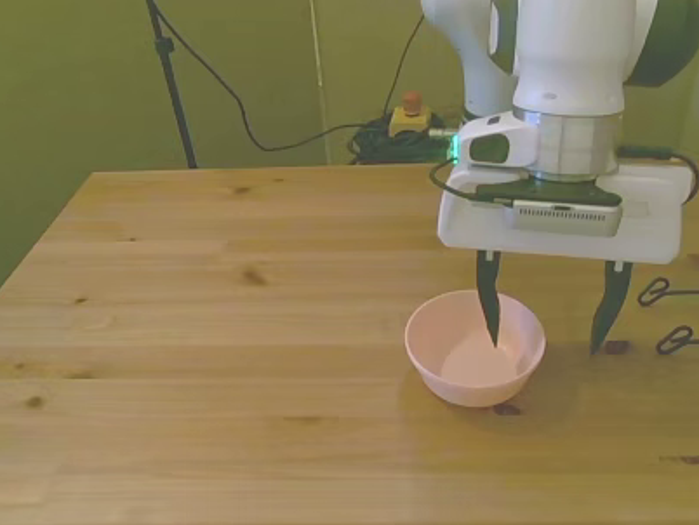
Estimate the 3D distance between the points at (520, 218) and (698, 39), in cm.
21.3
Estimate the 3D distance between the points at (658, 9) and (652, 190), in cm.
15.1
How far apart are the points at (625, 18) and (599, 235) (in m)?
0.171
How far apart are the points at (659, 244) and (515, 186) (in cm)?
12.4
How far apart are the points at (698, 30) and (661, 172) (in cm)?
13.2
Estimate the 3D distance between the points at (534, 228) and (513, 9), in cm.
17.7
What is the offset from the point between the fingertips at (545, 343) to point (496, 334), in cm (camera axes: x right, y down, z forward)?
-4.5, -0.9, -0.6
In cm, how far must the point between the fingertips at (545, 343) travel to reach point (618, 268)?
10.1
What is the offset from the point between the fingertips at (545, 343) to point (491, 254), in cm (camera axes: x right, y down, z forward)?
-5.3, -8.2, -3.1
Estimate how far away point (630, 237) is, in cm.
55.5
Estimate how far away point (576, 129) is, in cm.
50.9
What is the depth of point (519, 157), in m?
0.532
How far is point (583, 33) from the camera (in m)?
0.485
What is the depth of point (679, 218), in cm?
54.2
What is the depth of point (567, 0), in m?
0.481
